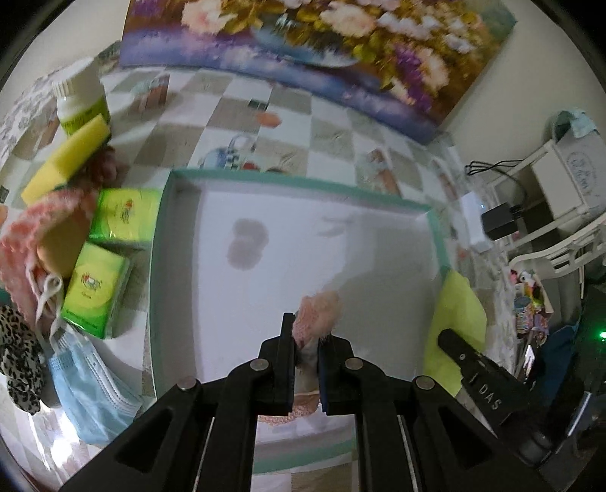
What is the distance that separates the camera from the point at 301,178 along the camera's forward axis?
0.634ft

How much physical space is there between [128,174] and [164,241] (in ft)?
0.312

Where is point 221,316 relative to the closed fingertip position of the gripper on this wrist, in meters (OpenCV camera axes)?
(-0.060, 0.007, 0.034)

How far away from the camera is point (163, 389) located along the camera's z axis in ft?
0.384

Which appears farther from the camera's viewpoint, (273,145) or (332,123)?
(332,123)

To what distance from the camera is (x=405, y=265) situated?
246 mm

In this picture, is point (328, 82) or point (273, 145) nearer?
point (273, 145)

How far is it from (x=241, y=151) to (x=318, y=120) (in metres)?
0.126

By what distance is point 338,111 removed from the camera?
302mm

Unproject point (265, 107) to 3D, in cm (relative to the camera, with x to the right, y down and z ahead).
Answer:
(-4.7, -19.7, 25.1)

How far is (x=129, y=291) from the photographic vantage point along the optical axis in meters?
0.145

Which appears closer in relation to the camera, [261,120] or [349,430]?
[349,430]

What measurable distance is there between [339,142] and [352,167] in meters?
0.042

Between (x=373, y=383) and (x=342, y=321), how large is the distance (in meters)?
0.134

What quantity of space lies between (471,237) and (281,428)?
0.410 m

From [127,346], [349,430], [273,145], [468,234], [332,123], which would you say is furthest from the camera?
[468,234]

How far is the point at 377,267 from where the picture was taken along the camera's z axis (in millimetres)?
230

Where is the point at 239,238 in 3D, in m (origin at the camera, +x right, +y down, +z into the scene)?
(-0.052, -0.018, 0.187)

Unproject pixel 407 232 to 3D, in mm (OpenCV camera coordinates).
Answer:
(129, -34, 263)

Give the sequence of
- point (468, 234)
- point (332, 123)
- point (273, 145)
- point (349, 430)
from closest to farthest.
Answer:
1. point (349, 430)
2. point (273, 145)
3. point (332, 123)
4. point (468, 234)

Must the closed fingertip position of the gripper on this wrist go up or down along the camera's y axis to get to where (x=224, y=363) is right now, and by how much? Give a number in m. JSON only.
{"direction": "down", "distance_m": 0.042}

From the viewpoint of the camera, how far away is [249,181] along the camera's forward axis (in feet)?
0.614

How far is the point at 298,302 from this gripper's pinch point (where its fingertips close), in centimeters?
5.9

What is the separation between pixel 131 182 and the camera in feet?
0.549

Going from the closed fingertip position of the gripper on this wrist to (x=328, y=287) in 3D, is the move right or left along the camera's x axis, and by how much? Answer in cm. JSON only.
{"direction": "right", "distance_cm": 2.3}

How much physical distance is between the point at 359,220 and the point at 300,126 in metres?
0.141

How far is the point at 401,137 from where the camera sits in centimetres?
34.8
